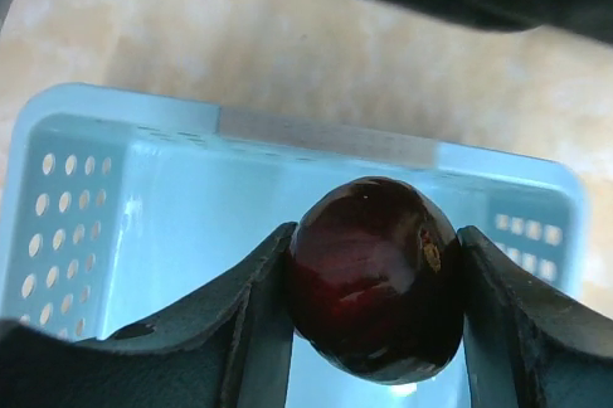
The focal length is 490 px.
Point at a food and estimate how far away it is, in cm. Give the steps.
Pixel: (373, 275)
Edge pixels: (373, 178), (373, 380)
Size in pixels = 380 - 178 = 202 px
Physical size: about 4.7 cm
Distance = focal length * physical size / size in pixels = 490 * 4.7 / 202 = 11.4 cm
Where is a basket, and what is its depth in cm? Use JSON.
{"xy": [140, 194], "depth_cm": 24.5}
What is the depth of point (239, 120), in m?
0.172
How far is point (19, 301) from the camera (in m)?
0.175
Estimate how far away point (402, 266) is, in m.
0.106
